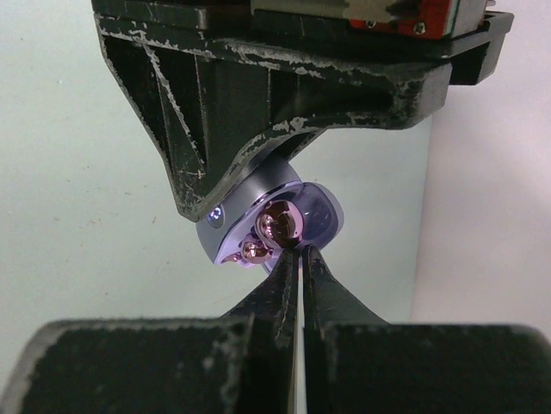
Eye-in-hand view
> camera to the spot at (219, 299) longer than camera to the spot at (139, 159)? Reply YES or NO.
YES
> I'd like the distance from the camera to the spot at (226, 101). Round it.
4 inches
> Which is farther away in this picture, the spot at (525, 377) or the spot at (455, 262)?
The spot at (455, 262)
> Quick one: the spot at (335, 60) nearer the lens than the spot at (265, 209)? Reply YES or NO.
YES
